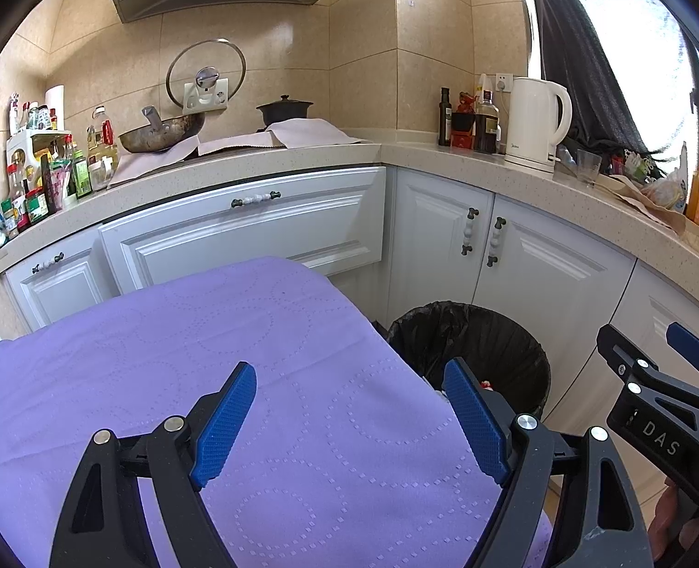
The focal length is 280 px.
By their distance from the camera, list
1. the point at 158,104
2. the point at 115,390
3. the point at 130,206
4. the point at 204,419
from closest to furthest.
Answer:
the point at 204,419 < the point at 115,390 < the point at 130,206 < the point at 158,104

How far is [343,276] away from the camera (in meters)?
0.945

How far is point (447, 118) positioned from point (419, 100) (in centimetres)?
12.6

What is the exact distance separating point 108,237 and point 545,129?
1081 mm

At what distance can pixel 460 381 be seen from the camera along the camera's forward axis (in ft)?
0.321

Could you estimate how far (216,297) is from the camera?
0.388m

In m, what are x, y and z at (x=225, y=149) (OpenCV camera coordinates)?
(-0.333, -0.364, 0.645)

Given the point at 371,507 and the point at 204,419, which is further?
the point at 371,507

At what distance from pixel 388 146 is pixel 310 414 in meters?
0.741

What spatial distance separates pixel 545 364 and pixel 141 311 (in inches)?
24.97

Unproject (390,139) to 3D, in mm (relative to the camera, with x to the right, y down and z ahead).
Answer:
(146, -511, 900)

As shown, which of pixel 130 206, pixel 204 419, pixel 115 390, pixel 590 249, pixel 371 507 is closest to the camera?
pixel 204 419

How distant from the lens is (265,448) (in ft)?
0.650

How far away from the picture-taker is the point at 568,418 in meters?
0.469

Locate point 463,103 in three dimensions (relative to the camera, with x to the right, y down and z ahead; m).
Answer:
(0.429, -0.683, 0.844)

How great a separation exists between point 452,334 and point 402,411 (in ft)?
1.010

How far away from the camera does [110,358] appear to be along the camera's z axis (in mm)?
264

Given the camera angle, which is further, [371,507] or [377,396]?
[377,396]

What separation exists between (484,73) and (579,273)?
0.989 metres

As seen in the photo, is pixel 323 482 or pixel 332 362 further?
pixel 332 362

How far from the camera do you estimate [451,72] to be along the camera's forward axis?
83.4cm

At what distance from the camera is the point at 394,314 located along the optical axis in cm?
101.7

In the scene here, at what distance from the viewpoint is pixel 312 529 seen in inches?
5.55
